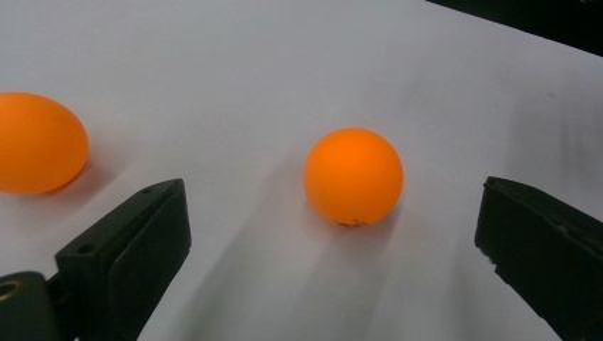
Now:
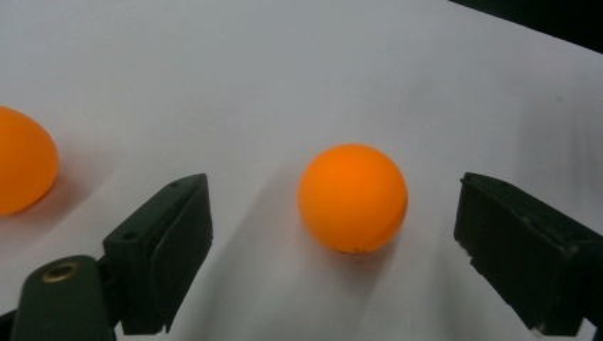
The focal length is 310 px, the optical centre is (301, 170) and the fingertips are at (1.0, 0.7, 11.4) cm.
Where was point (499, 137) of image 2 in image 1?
[493, 129]
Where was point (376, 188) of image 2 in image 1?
[374, 165]
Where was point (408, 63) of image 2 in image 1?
[406, 62]
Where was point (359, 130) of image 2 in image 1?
[360, 123]
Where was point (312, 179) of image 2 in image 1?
[316, 161]
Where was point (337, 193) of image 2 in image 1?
[339, 170]
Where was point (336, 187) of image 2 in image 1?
[338, 164]
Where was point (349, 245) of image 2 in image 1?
[350, 217]
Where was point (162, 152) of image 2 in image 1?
[178, 142]
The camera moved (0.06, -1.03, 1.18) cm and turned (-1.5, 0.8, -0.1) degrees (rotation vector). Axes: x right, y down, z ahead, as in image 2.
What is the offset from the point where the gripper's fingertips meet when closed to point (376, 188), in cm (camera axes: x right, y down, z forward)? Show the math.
Same point in image 1: (374, 165)
Lens distortion: small
Without the rotation = (374, 165) rotated by (1.5, -0.8, 0.1) degrees = (370, 157)
Shift in y = 157 − 188 = -31 px
Pixels from centre = 157 − 170 = -13 px
Depth = (focal length × move down − pixels from centre × move ahead) / shift = (310 × (-1.03) − (-13) × 1.18) / (-31) = (-319.3 − (-15.34)) / (-31) = -303.96 / (-31) = 9.8 cm
Right of the camera = (x − centre x) × depth / focal length = (376 − 301) × 9.8 / 310 = 2.4 cm
Down from the camera = (y − centre y) × depth / focal length = (188 − 170) × 9.8 / 310 = 0.6 cm
From the fingertips = (right, down, depth) − fingertips = (2.4, 0.6, 9.8) − (1.0, 0.7, 11.4) = (1.4, -0.1, -1.6) cm
Would closing now pinch that exact spot? yes
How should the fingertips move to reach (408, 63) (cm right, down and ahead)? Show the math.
Same point in image 1: (406, 62)
Lens distortion: small
Without the rotation = (406, 62) rotated by (1.5, -0.8, 0.1) degrees = (402, 54)
Shift in y = 54 − 63 = -9 px, too small to triangulate
Estimated depth ≈ 20.5 cm
Right of the camera = (x − centre x) × depth / focal length = (408 − 301) × 20.5 / 310 = 7.1 cm
Down from the camera = (y − centre y) × depth / focal length = (63 − 170) × 20.5 / 310 = -7.1 cm
From the fingertips = (right, down, depth) − fingertips = (7.1, -7.1, 20.5) − (1.0, 0.7, 11.4) = (6.1, -7.8, 9.1) cm
Would closing now pinch that exact spot? no
